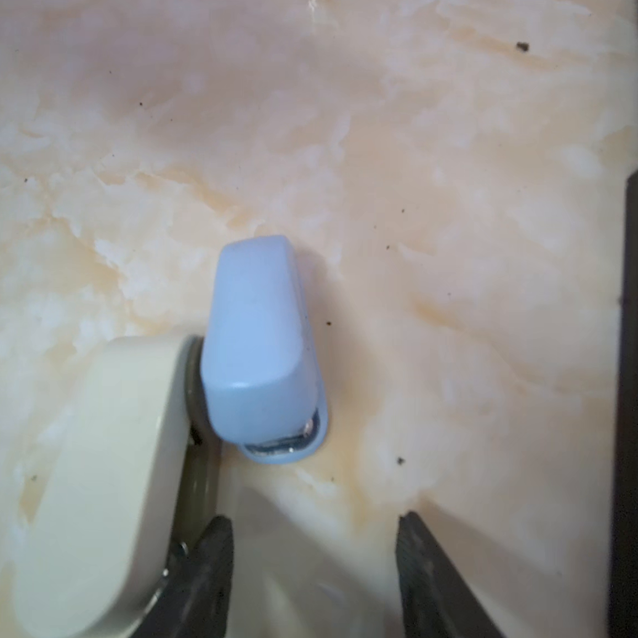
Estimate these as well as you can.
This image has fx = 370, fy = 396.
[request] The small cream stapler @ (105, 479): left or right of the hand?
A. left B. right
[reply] A.
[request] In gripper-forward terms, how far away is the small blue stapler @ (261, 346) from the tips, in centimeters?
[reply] 1.0 cm
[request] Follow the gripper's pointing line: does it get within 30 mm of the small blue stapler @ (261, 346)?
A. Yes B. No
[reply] B.
